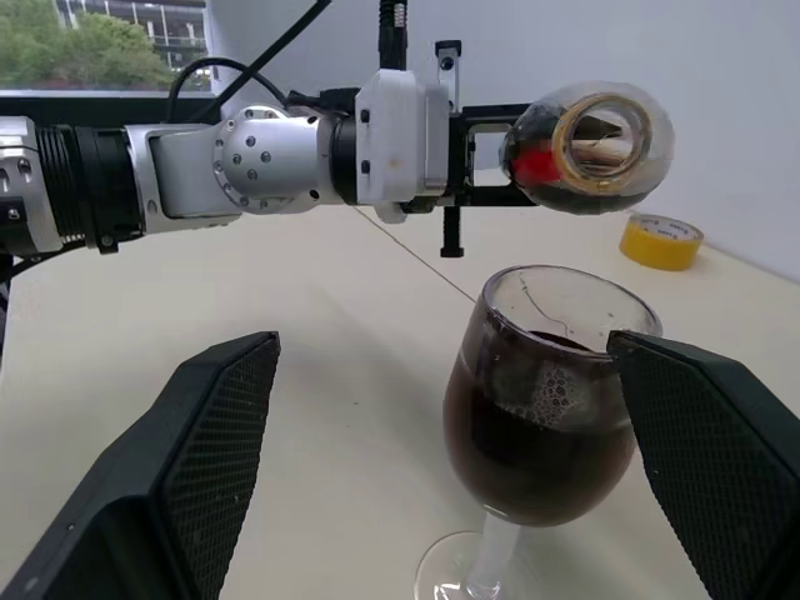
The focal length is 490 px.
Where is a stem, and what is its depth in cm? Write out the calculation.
Pixel: (501, 534)
Edge pixels: (478, 555), (507, 564)
Size in the image = √((507 − 478)² + (564 − 555)²) = 30 px
Actual size ≈ 1.5 cm
Distance = focal length × actual size / size in the image = 490 × 1.5 / 30 = 24.5 cm
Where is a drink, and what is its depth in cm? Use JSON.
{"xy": [540, 443], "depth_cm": 17.0}
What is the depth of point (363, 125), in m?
0.22
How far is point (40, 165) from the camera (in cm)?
22.9
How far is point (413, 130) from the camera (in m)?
0.21
